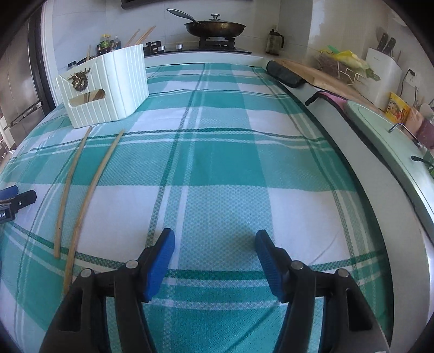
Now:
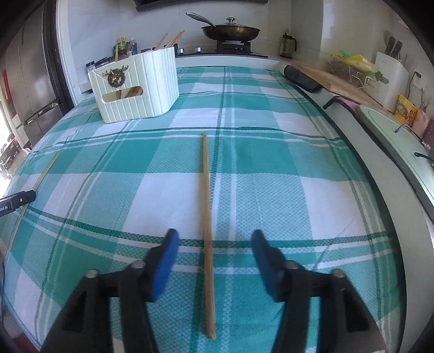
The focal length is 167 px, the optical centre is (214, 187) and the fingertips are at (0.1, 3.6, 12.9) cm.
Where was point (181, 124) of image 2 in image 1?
[141, 127]
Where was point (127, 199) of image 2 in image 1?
[77, 215]
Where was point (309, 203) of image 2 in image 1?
[276, 222]
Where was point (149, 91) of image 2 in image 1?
[111, 93]
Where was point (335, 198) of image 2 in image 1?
[311, 214]
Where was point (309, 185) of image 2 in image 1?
[279, 198]
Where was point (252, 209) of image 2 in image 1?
[201, 231]
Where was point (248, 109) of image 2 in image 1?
[218, 108]
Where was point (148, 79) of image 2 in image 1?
[110, 81]
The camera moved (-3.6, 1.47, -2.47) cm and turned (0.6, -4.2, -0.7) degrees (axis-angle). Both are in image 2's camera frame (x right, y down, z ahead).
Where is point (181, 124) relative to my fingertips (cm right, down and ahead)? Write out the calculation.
In image 1: (141, 127)
Lens distortion: too large to triangulate
Depth ≈ 25.0 cm
Right of the camera ≈ -5.3 cm
Down from the camera ≈ -10.2 cm
Offset = (right, down, depth) - fingertips = (-5.3, -10.2, 25.0) - (0.1, 3.6, 12.9) = (-5.4, -13.8, 12.1) cm
Between the fingers? no
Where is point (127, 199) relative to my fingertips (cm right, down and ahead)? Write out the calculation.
In image 1: (77, 215)
Lens distortion: too large to triangulate
Depth ≈ 15.8 cm
Right of the camera ≈ -9.1 cm
Down from the camera ≈ 1.2 cm
Offset = (right, down, depth) - fingertips = (-9.1, 1.2, 15.8) - (0.1, 3.6, 12.9) = (-9.2, -2.4, 2.9) cm
Between the fingers? no
